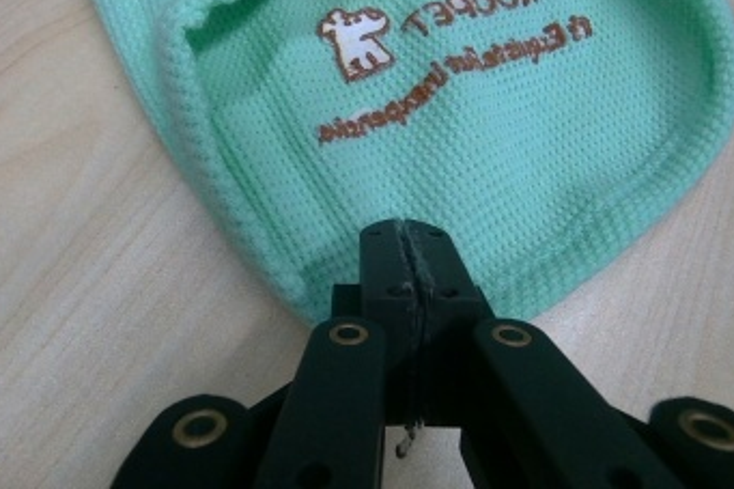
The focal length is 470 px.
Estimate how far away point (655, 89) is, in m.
0.13
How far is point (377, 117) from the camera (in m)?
0.10
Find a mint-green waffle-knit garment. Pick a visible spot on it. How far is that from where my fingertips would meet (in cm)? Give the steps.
Where the fingertips would meet: pixel (402, 257), depth: about 11.2 cm
Mint-green waffle-knit garment: pixel (498, 106), depth: about 11.1 cm
Ahead = object depth - fingertip depth = 11.1 - 11.2 = -0.1 cm
Right of the fingertips: about 2.3 cm
Down from the fingertips: about -3.6 cm
Straight-line distance = sqrt(ahead^2 + right^2 + down^2) = sqrt((-0.1)^2 + 2.3^2 + (-3.6)^2) = 4.3 cm
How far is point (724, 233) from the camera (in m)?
0.13
